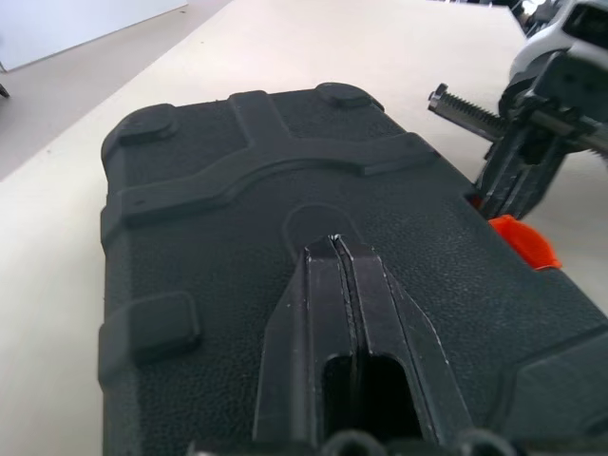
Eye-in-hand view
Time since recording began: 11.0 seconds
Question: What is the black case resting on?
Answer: A pale tabletop

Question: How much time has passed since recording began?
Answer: 11.0 seconds

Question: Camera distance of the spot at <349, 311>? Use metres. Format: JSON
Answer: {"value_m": 0.065}

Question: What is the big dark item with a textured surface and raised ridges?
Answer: A hard plastic case

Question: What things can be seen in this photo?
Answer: A black plastic case with an orange latch, a pale tabletop, dark gripper jaws and part of another robot arm.

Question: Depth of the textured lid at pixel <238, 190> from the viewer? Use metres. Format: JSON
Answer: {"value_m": 0.129}

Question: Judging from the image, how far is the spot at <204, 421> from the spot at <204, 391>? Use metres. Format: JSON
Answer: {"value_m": 0.006}

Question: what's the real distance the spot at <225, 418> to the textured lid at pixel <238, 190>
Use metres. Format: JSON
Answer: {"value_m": 0.073}

